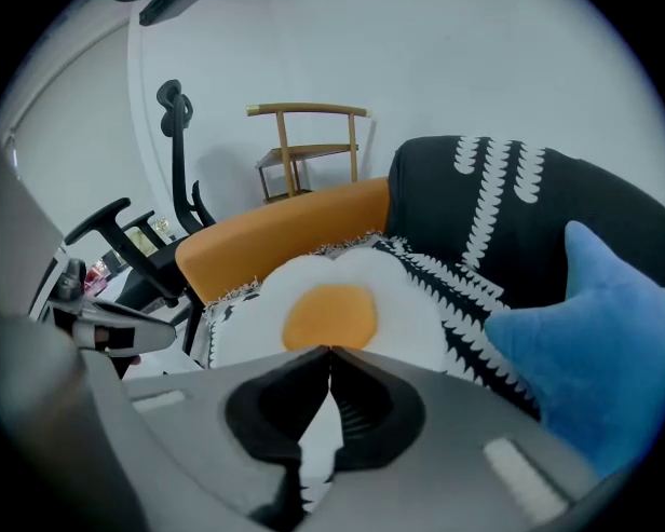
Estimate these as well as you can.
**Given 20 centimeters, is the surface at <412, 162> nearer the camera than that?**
no

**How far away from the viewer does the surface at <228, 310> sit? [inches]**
about 12.2 inches

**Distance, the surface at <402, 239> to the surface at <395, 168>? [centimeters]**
about 19.3 centimeters

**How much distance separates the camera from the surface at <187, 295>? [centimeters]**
about 66.4 centimeters

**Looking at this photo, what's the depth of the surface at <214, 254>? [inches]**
about 11.4 inches

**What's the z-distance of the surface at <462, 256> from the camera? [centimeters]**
about 30.6 centimeters

